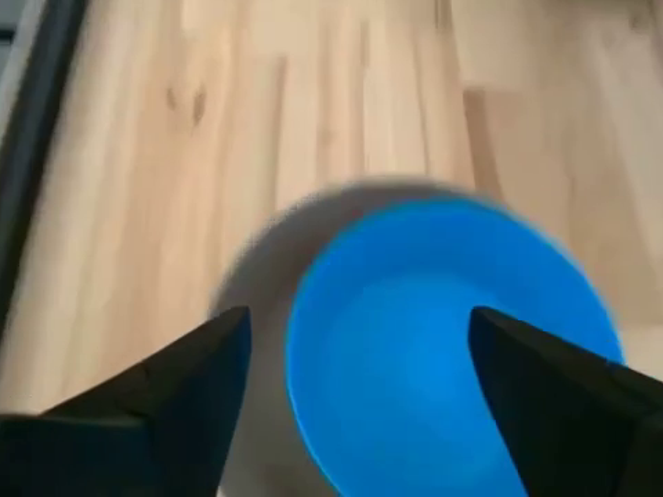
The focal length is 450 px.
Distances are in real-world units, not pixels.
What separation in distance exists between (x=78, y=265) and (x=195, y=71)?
0.15 metres

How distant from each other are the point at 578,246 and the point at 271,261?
0.17 metres

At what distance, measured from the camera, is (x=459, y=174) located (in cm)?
26.6

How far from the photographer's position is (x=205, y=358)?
0.08 metres

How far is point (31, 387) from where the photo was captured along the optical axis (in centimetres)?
21.9

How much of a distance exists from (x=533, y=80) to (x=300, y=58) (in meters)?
0.15

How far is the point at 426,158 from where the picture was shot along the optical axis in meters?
0.27

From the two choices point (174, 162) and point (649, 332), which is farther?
point (174, 162)

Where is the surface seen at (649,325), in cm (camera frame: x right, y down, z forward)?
(16.5, 4.0, 23.3)

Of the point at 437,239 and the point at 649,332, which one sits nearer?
the point at 437,239

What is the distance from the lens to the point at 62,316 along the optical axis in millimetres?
233

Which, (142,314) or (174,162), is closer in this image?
(142,314)

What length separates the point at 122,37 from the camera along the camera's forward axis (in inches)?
12.43

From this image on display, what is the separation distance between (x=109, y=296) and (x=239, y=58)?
175 millimetres

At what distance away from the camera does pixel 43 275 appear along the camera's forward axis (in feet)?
0.80

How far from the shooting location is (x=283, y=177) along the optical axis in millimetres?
264

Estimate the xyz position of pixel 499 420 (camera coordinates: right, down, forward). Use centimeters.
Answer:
(3.5, 3.6, 9.4)
